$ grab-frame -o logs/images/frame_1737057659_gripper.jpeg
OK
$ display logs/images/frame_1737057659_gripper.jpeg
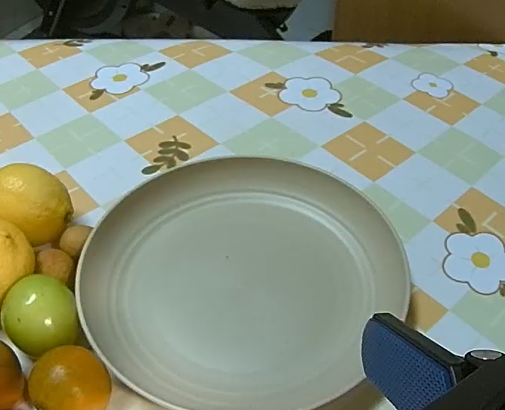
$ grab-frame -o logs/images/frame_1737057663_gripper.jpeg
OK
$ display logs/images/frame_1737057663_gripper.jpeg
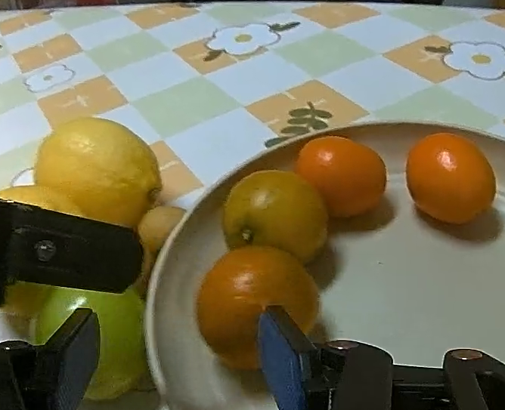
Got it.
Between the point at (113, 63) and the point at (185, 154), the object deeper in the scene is the point at (113, 63).
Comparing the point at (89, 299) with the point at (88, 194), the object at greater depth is the point at (88, 194).
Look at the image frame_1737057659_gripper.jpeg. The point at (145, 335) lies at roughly 31.9 cm from the camera.
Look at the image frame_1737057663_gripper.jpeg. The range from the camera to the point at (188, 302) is 22.3 cm.
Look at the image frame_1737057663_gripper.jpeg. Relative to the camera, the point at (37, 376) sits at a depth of 9.4 cm.
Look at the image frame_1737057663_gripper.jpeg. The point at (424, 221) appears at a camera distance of 25.2 cm.
